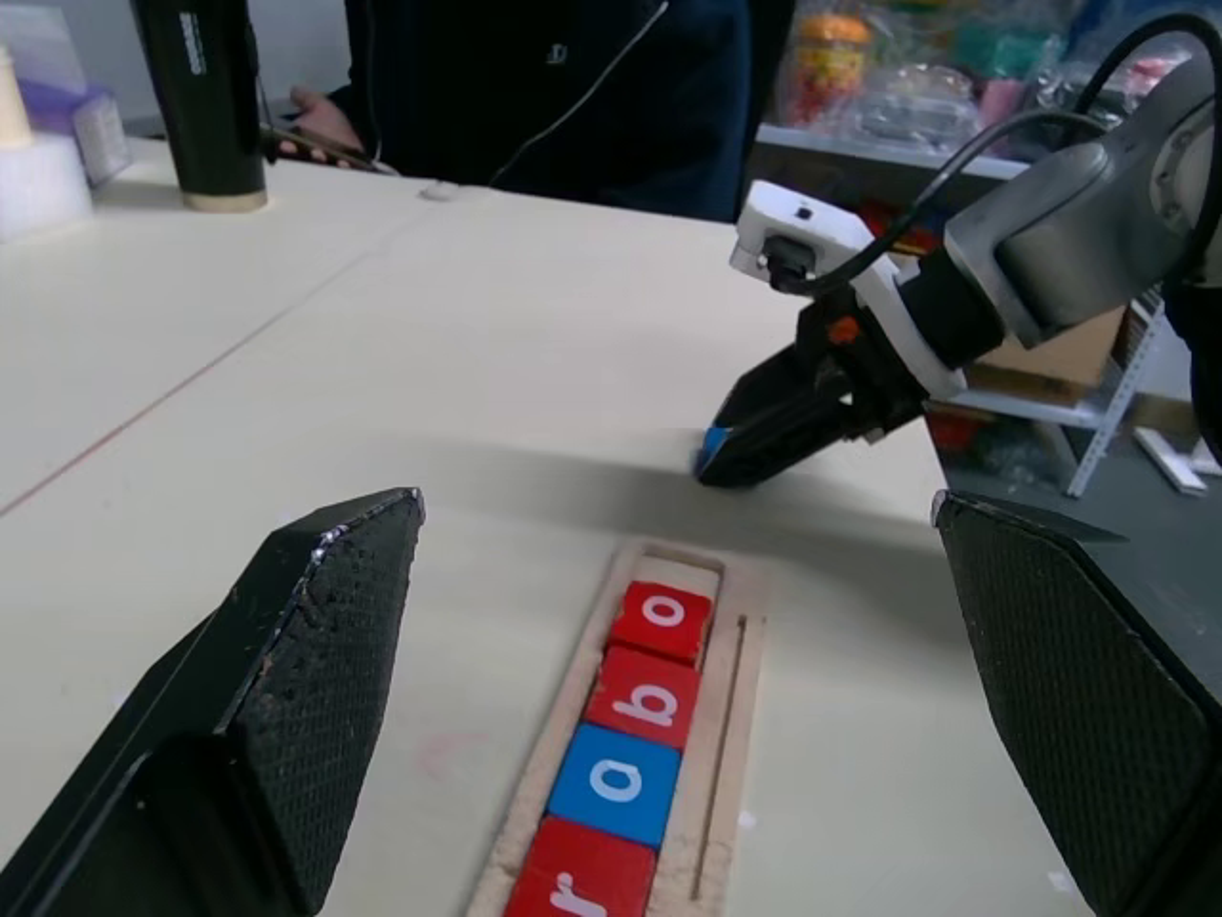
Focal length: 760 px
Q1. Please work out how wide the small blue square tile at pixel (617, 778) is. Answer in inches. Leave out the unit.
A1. 1.3

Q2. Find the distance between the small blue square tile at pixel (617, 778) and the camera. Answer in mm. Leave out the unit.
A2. 213

